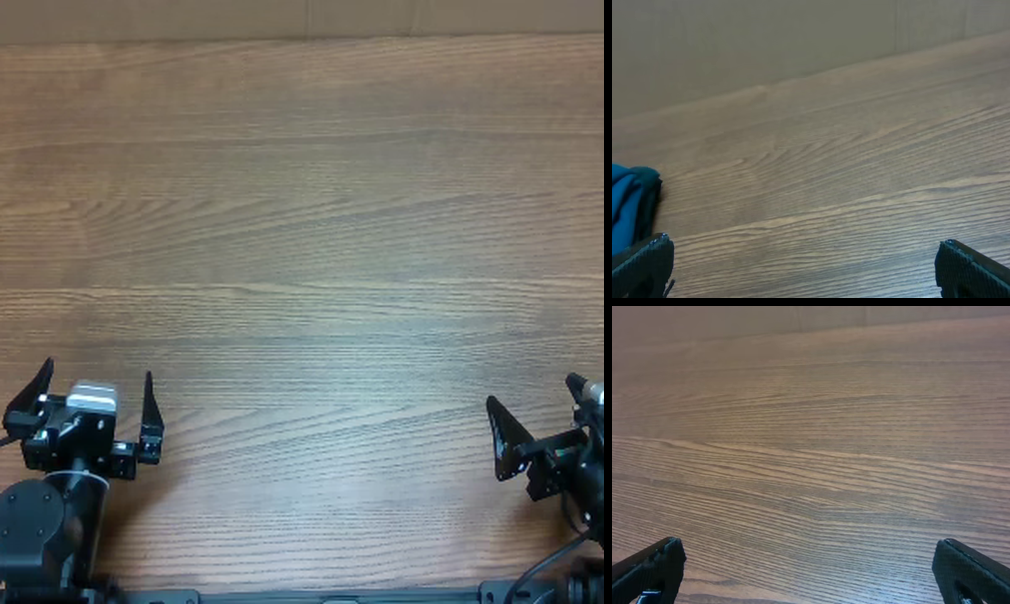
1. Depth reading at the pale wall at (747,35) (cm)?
54.8 centimeters
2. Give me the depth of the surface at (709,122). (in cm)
51.7 centimeters
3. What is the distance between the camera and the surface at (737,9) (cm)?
52.0 centimeters
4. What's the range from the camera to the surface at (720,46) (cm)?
55.5 centimeters
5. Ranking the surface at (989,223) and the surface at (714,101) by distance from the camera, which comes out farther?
the surface at (714,101)
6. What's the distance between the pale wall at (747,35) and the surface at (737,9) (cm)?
4.7 centimeters
